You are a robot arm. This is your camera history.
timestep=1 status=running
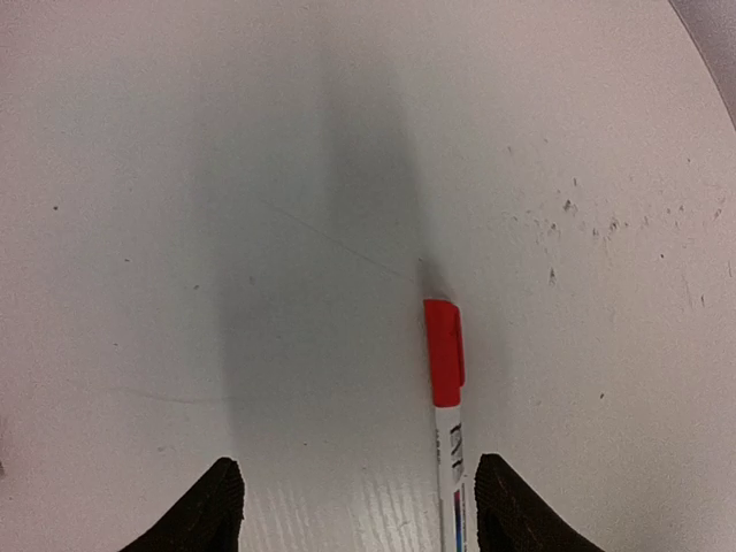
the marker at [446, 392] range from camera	6.0 inches
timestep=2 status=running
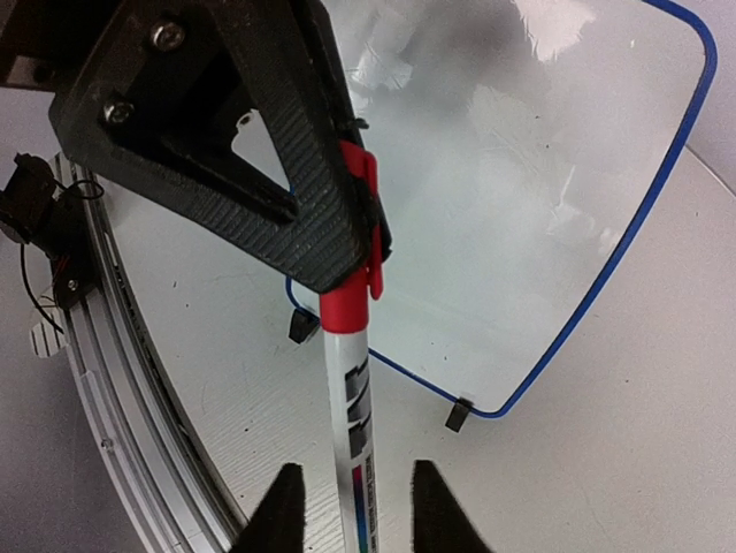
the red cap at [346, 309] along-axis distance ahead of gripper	0.6 inches
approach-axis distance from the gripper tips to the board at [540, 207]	4.9 inches
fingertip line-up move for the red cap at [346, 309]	0.2 inches left, 1.7 inches up
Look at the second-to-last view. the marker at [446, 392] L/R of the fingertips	right
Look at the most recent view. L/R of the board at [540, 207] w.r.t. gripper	right
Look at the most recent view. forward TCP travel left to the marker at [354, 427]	0.3 inches
